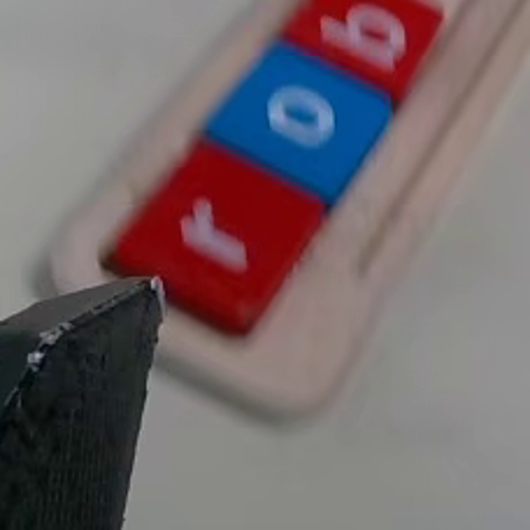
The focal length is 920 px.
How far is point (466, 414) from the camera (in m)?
0.175
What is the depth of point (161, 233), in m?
0.175
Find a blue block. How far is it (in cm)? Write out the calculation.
Position in the image: (303, 119)
Edge pixels: (241, 84), (366, 156)
Span in the image = √((366 - 241)² + (156 - 84)²) = 144 px
Actual span ≈ 3.1 cm
Distance from the camera = focal length × actual span / span in the image = 920 × 3.1 / 144 = 19.8 cm
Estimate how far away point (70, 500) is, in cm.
7.6
